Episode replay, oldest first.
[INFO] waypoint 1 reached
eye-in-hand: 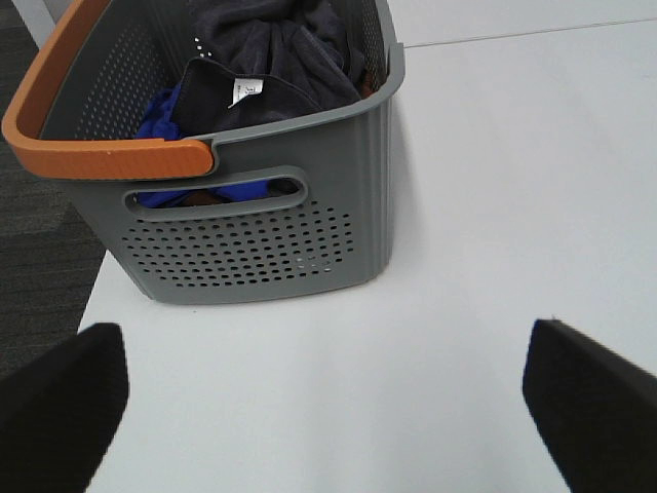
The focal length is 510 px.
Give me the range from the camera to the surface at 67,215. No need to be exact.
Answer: 159 cm
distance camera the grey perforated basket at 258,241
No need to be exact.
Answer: 37 cm
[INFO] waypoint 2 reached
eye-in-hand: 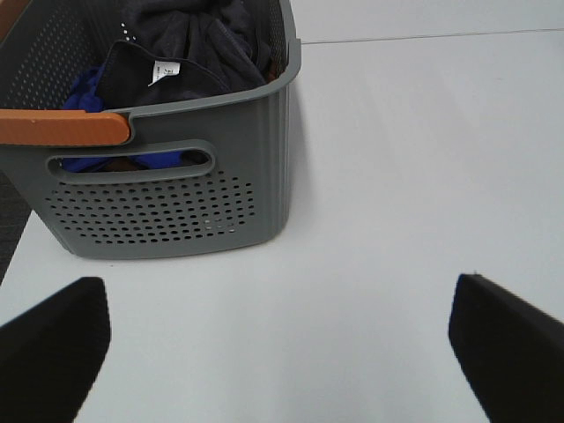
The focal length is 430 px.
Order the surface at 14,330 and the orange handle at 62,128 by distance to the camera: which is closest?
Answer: the surface at 14,330
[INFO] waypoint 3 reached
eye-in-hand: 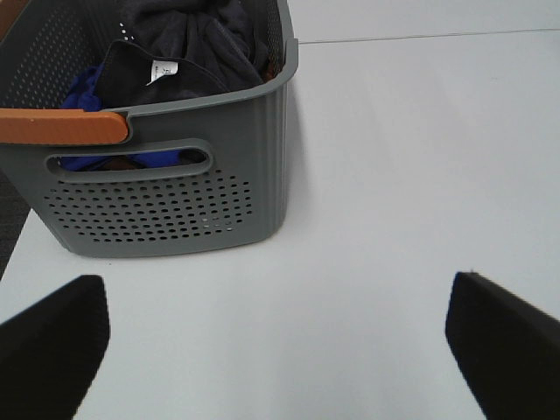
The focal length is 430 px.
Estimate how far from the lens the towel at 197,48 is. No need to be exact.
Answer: 51 cm
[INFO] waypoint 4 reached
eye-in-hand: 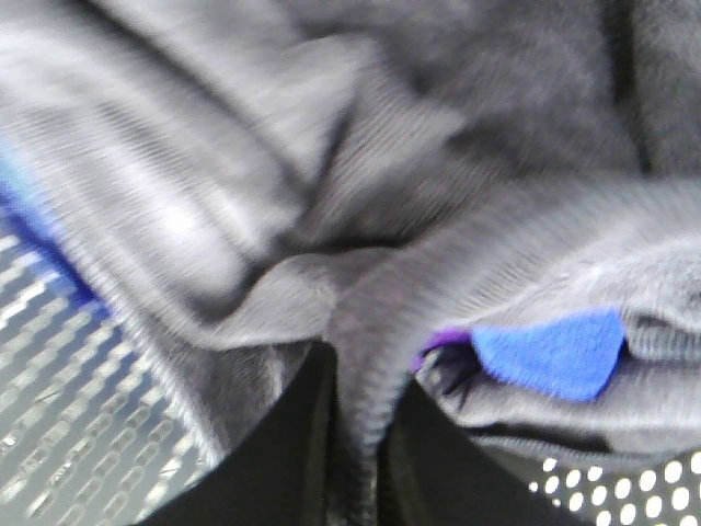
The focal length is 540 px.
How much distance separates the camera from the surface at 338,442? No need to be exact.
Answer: 9 cm
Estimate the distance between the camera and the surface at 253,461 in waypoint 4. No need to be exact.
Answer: 7 cm
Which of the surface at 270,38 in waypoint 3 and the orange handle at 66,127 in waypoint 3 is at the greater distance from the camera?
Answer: the surface at 270,38 in waypoint 3
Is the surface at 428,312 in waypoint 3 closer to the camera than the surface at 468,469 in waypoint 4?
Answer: no
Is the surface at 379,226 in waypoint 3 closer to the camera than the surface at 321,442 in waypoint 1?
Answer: no
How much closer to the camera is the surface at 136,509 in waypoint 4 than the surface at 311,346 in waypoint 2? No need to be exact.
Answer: 18 cm
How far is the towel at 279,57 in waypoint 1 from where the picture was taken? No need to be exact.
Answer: 52 cm
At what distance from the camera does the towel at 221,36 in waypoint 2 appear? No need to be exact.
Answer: 50 cm
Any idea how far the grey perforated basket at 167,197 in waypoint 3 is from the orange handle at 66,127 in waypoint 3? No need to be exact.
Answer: 10 cm
